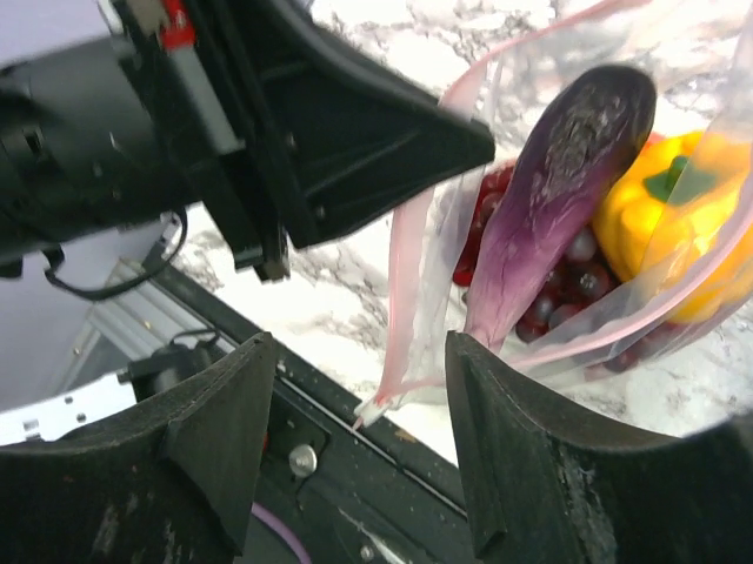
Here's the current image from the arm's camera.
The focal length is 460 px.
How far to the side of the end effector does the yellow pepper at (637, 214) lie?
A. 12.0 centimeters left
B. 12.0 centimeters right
B
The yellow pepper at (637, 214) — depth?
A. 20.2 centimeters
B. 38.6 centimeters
A
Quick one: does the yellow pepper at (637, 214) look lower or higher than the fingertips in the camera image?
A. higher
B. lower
A
